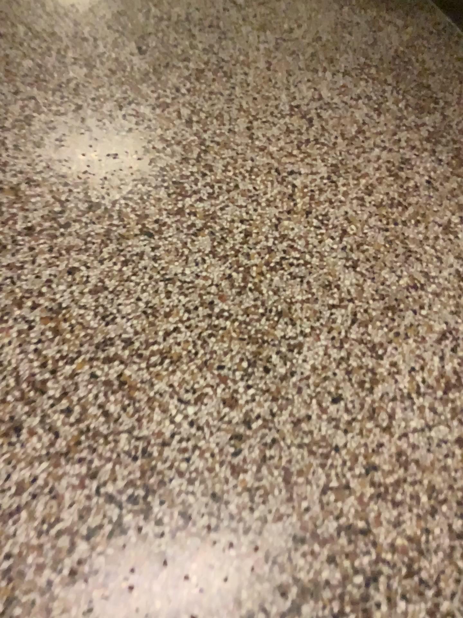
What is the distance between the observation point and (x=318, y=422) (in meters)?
1.22

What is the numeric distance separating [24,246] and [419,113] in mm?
1585

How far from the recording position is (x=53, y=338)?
1.28m

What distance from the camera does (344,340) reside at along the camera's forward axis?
136 cm

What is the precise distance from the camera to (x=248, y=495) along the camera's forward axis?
110cm

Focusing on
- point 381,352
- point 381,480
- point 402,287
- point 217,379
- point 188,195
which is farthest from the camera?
point 188,195

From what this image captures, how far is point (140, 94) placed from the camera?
1935mm

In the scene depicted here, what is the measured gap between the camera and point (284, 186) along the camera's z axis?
5.58 ft

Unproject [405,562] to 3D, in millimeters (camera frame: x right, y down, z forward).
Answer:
(361, 537, 1050)

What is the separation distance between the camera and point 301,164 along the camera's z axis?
5.82ft

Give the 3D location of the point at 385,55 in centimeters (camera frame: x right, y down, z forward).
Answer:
(70, -111, 228)

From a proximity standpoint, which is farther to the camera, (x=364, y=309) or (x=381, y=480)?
(x=364, y=309)

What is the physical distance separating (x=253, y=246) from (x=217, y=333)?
332mm

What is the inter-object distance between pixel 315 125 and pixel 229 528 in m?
1.47

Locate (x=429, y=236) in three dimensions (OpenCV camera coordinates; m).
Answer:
(0.64, -0.21, 1.62)

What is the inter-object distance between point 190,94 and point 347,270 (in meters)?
0.98

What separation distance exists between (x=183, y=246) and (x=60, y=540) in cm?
83

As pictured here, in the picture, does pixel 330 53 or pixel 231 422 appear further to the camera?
pixel 330 53

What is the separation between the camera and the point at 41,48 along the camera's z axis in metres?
2.05

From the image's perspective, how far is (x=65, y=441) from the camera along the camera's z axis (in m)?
1.13

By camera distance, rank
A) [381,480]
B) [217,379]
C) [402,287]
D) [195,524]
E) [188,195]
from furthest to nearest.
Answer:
[188,195], [402,287], [217,379], [381,480], [195,524]

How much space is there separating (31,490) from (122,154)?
111 cm

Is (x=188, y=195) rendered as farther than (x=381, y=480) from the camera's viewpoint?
Yes
